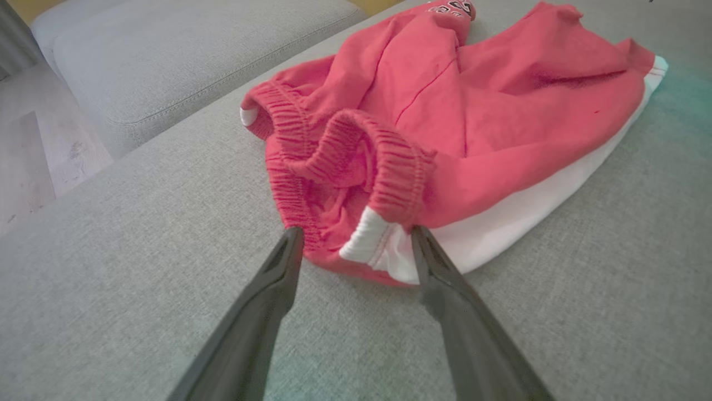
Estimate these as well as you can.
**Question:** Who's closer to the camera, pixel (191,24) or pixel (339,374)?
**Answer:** Pixel (339,374).

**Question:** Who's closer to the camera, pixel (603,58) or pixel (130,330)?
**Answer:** Pixel (130,330).

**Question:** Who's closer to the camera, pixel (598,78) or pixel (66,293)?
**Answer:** Pixel (66,293).

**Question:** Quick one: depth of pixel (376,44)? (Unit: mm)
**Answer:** 206 mm.

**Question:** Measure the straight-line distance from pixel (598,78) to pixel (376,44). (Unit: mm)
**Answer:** 164 mm.

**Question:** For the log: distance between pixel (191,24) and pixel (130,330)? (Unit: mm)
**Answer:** 616 mm.

